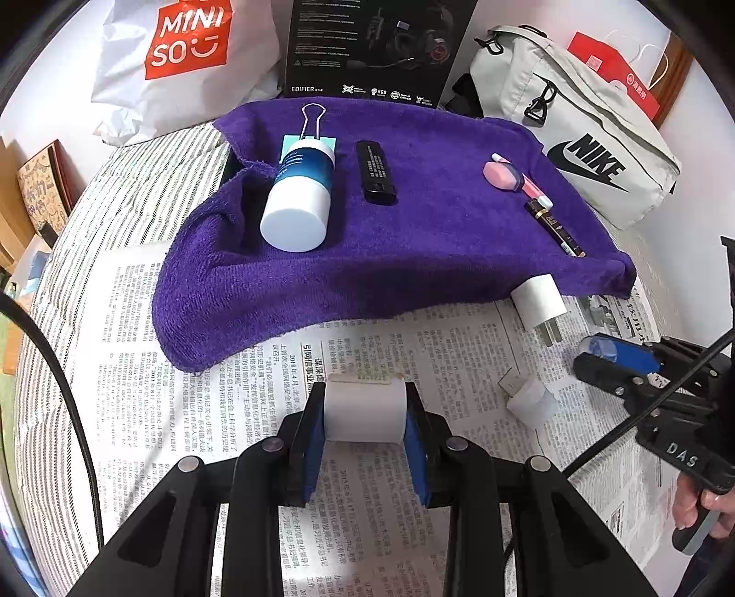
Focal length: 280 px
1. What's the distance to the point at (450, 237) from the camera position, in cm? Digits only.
18.1
